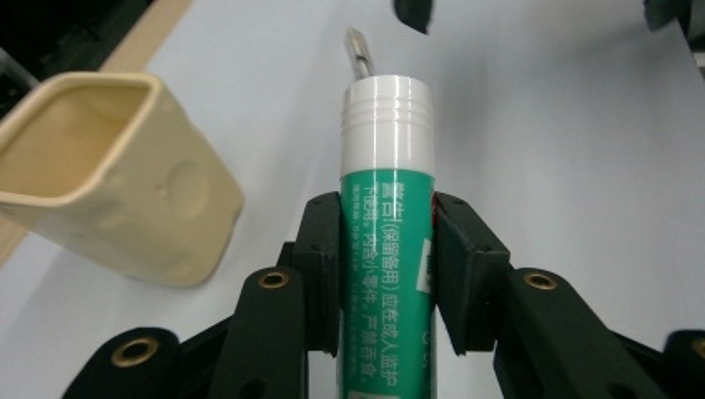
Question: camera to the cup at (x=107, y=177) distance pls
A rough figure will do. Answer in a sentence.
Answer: Judging by eye, the cup at (x=107, y=177) is 15 cm from the camera.

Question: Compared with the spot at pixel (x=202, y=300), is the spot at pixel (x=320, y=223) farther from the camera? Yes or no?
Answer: No

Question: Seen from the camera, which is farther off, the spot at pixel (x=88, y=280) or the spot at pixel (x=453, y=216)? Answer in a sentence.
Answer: Of the spot at pixel (x=88, y=280) and the spot at pixel (x=453, y=216), the one sitting further away is the spot at pixel (x=88, y=280).

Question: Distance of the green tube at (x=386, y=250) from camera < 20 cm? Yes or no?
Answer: Yes

